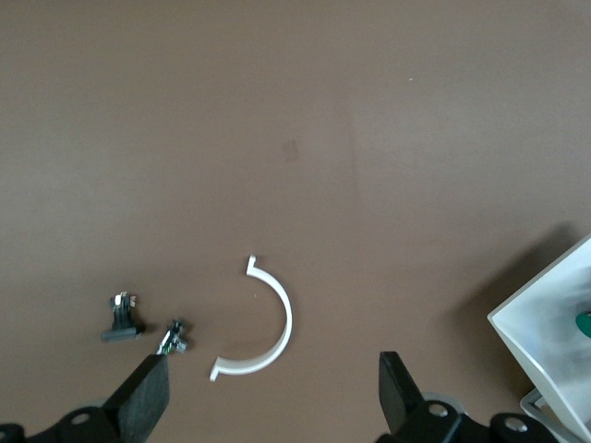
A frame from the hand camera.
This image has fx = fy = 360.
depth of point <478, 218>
56.9 cm, roughly.
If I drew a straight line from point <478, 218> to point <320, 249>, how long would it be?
Roughly 25.9 cm in a straight line.
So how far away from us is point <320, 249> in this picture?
About 55.0 cm from the camera.
